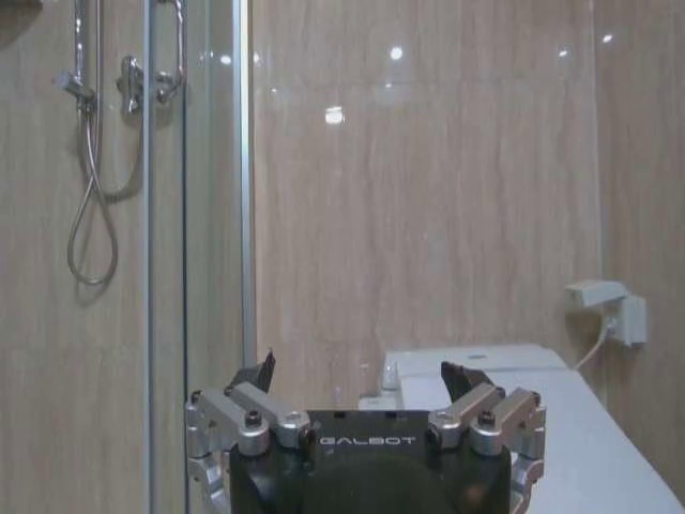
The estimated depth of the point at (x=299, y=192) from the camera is 0.95m.
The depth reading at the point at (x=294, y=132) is 0.96m.
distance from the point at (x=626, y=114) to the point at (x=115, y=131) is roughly 1.41m
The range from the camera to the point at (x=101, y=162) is 0.95m.
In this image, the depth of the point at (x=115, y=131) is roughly 0.96m.
